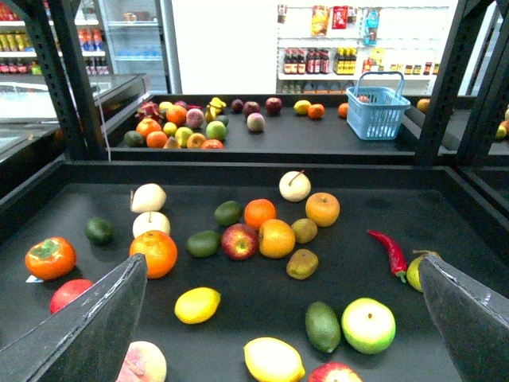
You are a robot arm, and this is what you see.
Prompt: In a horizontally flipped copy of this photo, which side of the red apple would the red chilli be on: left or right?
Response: left

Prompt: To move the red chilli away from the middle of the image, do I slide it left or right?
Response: right

